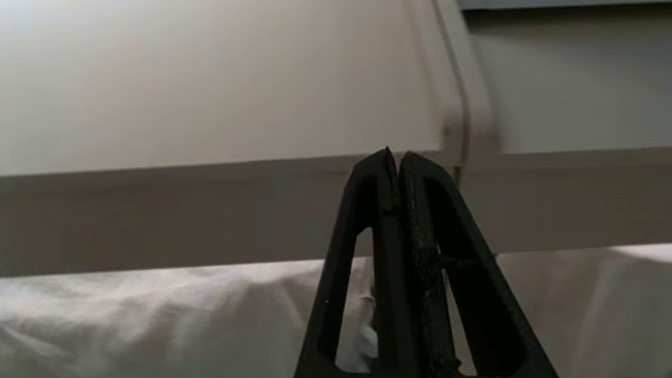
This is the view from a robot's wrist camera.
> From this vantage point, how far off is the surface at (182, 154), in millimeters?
411 millimeters
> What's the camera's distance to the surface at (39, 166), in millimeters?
408 millimeters
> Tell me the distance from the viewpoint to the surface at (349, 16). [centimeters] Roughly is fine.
53 centimeters
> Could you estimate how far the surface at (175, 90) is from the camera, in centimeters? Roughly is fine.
46 centimeters
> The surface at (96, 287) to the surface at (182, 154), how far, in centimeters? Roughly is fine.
38 centimeters
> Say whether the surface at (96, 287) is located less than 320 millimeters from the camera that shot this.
no
